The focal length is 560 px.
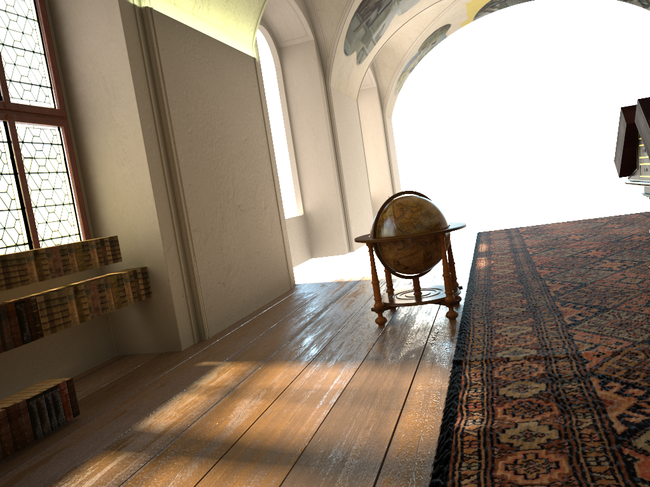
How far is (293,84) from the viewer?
13.8 m

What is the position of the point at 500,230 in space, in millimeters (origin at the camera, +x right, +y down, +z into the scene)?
(4341, -600, 13920)

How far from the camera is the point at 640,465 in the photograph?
2701 mm

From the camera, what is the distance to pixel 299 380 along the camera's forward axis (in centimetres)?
483

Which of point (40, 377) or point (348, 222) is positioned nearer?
point (40, 377)

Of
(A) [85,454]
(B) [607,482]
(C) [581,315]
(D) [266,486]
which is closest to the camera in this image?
(B) [607,482]

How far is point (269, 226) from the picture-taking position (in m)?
9.25

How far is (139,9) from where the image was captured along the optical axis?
649 cm

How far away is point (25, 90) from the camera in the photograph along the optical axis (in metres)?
5.89

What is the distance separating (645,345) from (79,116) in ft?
20.2

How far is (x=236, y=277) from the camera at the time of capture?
7.88 m

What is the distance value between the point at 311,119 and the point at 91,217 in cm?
807

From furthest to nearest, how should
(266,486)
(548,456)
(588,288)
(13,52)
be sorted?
1. (588,288)
2. (13,52)
3. (266,486)
4. (548,456)

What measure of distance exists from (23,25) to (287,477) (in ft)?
18.1

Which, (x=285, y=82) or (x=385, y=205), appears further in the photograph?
(x=285, y=82)

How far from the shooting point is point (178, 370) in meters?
5.73

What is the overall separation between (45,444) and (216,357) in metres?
2.03

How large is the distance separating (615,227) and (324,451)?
32.7ft

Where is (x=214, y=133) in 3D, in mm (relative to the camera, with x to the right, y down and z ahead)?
(-1518, -1673, 7756)

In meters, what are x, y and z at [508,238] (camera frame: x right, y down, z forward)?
(3.93, -0.34, 12.08)

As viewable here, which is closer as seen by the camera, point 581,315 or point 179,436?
point 179,436

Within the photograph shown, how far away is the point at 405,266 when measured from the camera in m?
6.20

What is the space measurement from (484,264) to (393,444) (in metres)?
6.30
